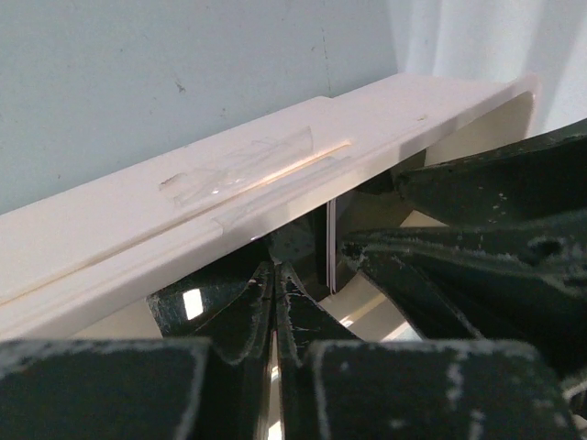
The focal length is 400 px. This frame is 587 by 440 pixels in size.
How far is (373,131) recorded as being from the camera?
129 mm

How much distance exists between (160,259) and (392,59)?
158 millimetres

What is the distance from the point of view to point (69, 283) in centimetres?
8.0

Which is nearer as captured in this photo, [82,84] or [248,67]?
[82,84]

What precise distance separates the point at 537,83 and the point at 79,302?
0.175 m

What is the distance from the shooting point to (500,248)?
4.14 inches

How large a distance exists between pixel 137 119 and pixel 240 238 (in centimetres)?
6.5

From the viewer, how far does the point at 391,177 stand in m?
0.183

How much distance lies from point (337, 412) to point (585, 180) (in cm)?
14.1

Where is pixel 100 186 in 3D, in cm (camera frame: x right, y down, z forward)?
(-6.1, -1.1, 12.2)

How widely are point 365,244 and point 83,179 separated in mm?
98

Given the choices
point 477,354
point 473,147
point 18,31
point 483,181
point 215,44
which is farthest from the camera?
point 473,147

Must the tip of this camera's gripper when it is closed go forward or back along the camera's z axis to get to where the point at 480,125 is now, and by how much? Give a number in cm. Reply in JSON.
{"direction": "forward", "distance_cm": 3.0}

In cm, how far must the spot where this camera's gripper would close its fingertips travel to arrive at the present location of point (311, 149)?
5.0

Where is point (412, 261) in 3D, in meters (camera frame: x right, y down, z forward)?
(0.038, 0.014, 0.129)

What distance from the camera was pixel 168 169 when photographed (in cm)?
12.7

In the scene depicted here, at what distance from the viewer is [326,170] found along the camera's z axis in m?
0.109

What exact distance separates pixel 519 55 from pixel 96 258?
0.949 ft

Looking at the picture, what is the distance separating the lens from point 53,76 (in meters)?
0.108

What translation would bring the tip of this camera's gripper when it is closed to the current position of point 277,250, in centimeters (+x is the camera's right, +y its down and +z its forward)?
(0.1, -0.8, 0.0)

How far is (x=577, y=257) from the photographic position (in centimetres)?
8.6

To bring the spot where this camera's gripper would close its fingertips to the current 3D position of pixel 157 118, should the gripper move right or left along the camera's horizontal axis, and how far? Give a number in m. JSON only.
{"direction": "left", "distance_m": 0.039}

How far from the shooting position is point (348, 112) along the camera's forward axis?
0.149 metres

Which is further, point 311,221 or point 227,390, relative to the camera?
point 311,221

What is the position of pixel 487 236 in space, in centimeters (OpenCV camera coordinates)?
(5.4, 0.5, 11.1)

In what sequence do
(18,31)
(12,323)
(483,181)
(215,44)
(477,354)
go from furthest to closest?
1. (483,181)
2. (215,44)
3. (18,31)
4. (12,323)
5. (477,354)

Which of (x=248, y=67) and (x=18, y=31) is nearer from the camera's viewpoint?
(x=18, y=31)
